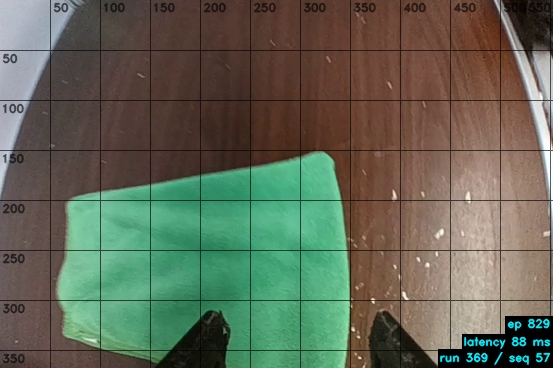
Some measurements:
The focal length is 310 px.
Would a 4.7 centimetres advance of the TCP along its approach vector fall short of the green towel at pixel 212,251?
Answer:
Yes.
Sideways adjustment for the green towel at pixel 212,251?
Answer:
The lateral offset of the green towel at pixel 212,251 from the gripper fingertips is 6.1 centimetres to the left.
